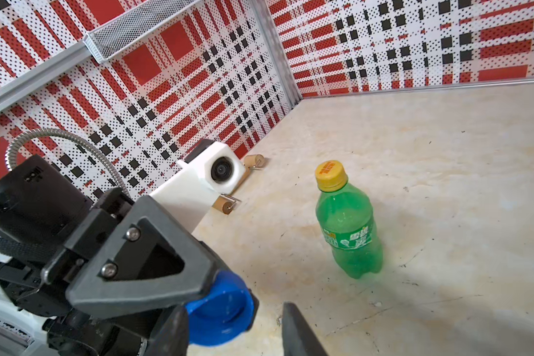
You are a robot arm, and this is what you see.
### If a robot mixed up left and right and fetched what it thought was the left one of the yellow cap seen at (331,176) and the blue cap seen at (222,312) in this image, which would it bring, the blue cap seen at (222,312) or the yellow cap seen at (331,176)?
the yellow cap

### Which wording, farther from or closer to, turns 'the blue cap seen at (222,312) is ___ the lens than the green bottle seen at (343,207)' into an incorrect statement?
farther from

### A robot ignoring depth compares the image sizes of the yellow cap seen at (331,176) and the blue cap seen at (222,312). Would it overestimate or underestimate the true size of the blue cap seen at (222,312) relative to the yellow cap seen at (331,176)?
overestimate

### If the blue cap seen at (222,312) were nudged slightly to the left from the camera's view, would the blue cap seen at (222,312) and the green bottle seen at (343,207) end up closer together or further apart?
further apart

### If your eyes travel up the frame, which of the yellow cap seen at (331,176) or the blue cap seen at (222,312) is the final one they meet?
the yellow cap

